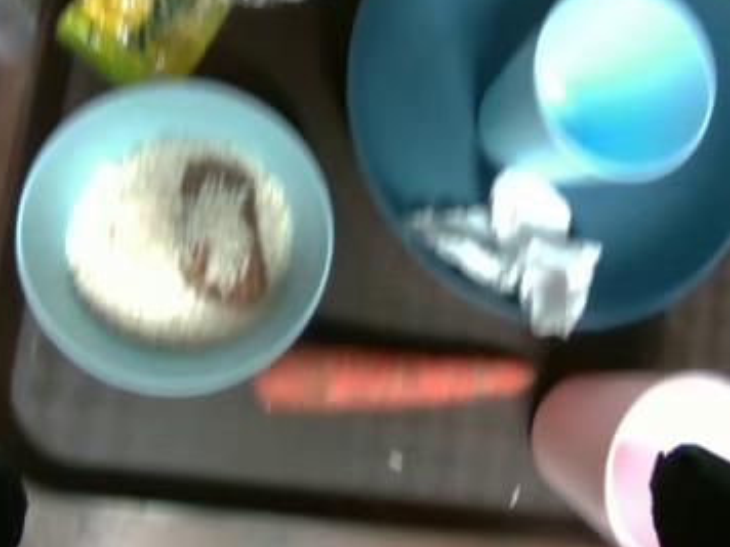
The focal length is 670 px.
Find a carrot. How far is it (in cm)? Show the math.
Location: (325, 380)
Edge pixels: (394, 351), (394, 410)
Apparent size = 410 - 351 = 59 px
Actual size ~ 2.6 cm
Distance = focal length * actual size / apparent size = 670 * 2.6 / 59 = 29.5 cm
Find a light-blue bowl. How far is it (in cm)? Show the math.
Location: (187, 109)
Edge pixels: (17, 238), (333, 238)
Apparent size = 333 - 17 = 316 px
Actual size ~ 12.1 cm
Distance = focal length * actual size / apparent size = 670 * 12.1 / 316 = 25.7 cm
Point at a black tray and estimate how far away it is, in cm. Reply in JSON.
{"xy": [97, 439], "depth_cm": 29.3}
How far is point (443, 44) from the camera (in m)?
0.328
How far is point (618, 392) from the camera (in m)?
0.274
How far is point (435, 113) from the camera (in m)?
0.326
